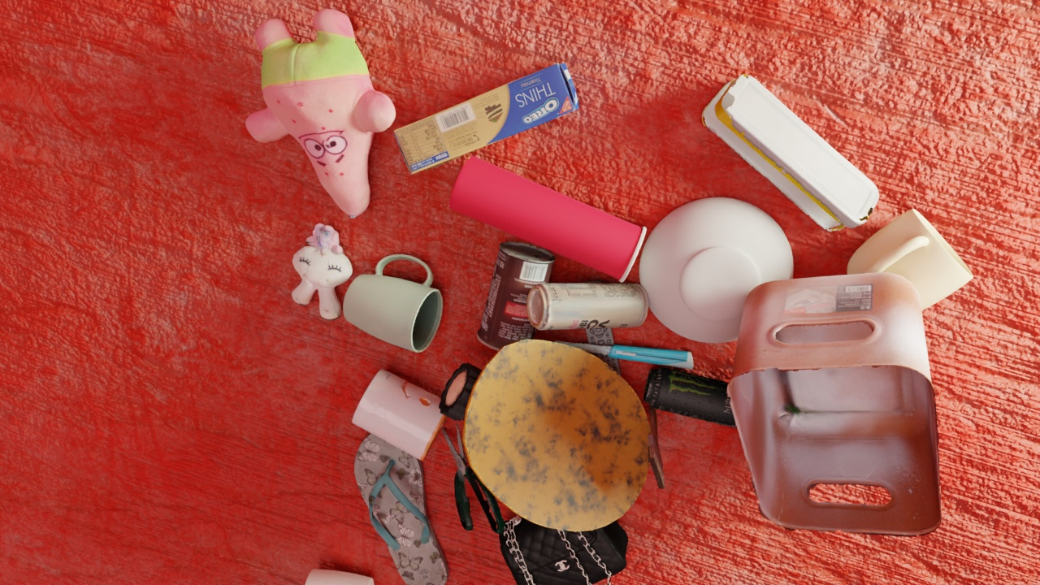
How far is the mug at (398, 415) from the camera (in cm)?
97.0
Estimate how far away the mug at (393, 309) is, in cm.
92.9
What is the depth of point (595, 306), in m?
0.842
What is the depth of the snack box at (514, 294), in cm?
90.2
